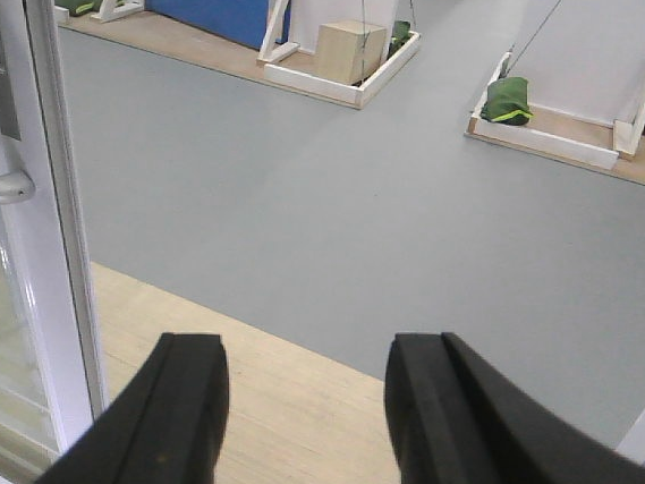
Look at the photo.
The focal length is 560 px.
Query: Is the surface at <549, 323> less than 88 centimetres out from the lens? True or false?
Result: false
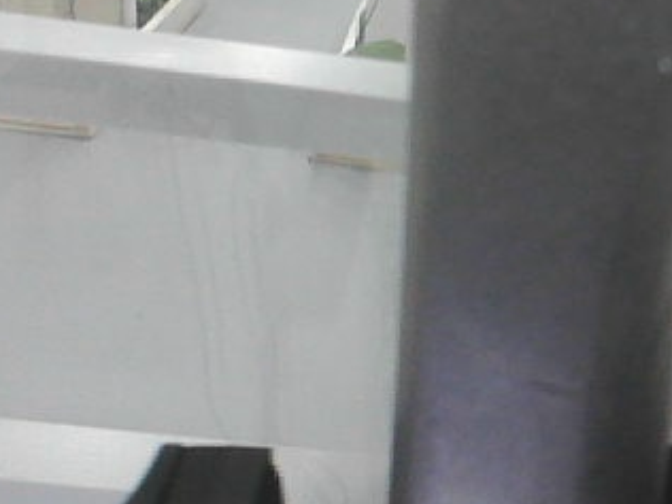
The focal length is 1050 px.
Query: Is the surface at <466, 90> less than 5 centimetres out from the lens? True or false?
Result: false
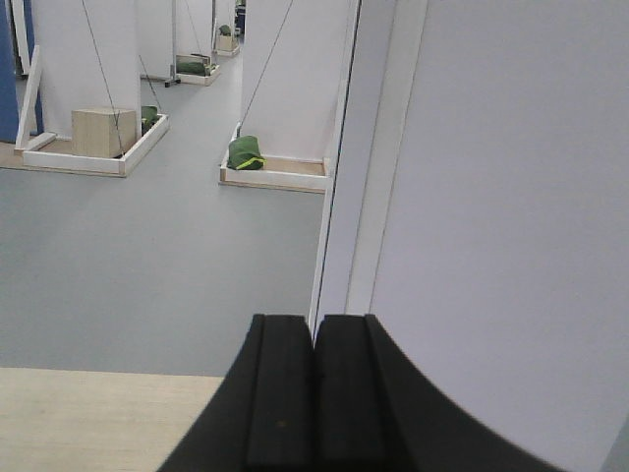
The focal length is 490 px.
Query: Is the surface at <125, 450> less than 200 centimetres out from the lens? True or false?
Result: true
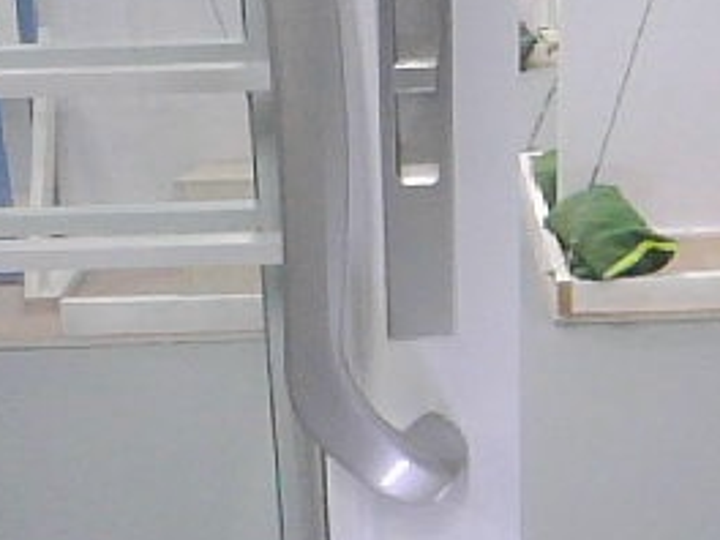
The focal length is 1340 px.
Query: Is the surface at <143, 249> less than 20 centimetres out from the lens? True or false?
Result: false
